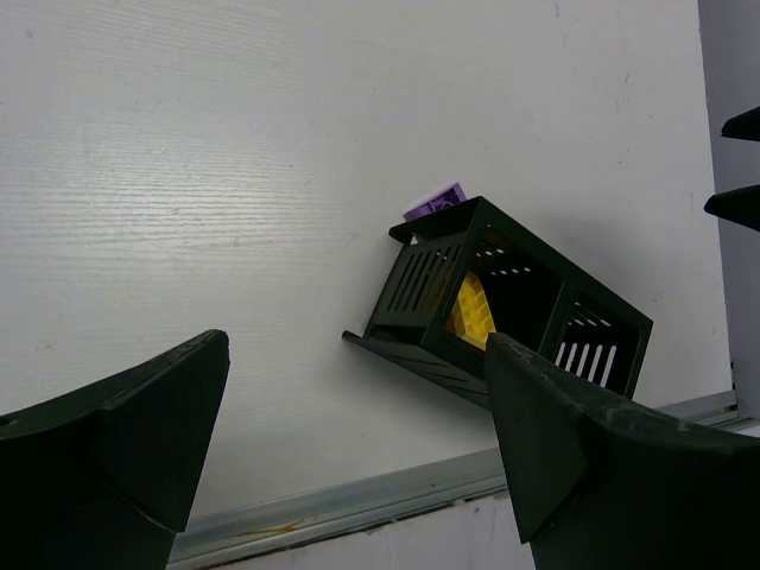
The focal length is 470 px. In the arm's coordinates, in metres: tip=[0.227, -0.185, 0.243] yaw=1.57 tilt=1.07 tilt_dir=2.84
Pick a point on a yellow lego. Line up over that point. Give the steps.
Yellow lego: at (470, 321)
Going straight down, the gripper lands at: (224, 340)
Gap right in the picture ≈ 0.150 m
Gap up in the picture ≈ 0.014 m
Picture right, in the arm's axes = (cos(yaw), sin(yaw)) = (cos(1.57), sin(1.57)) = (0.001, 1.000)
Picture up, in the arm's axes = (-sin(yaw), cos(yaw)) = (-1.000, 0.001)
Move = gap right × picture right + gap up × picture up = 0.150 × (0.001, 1.000) + 0.014 × (-1.000, 0.001) = (-0.014, 0.150) m
New position = tip + move = (0.227, -0.185) + (-0.014, 0.150) = (0.213, -0.035) m
Length of the move = √((-0.014)² + 0.150²) = 0.151 m
Lined up before the move (within 0.02 m)? 0.151 ≥ 0.02, so no
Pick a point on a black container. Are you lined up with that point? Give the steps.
Black container: at (548, 303)
Going straight down, the gripper lands at: (224, 340)
Gap right in the picture ≈ 0.201 m
Gap up in the picture ≈ 0.027 m
Picture right, in the arm's axes = (cos(yaw), sin(yaw)) = (cos(1.57), sin(1.57)) = (0.001, 1.000)
Picture up, in the arm's axes = (-sin(yaw), cos(yaw)) = (-1.000, 0.001)
Move = gap right × picture right + gap up × picture up = 0.201 × (0.001, 1.000) + 0.027 × (-1.000, 0.001) = (-0.027, 0.201) m
New position = tip + move = (0.227, -0.185) + (-0.027, 0.201) = (0.200, 0.016) m
Length of the move = √((-0.027)² + 0.201²) = 0.203 m
Lined up (within 0.02 m)? 0.203 ≥ 0.02, so no
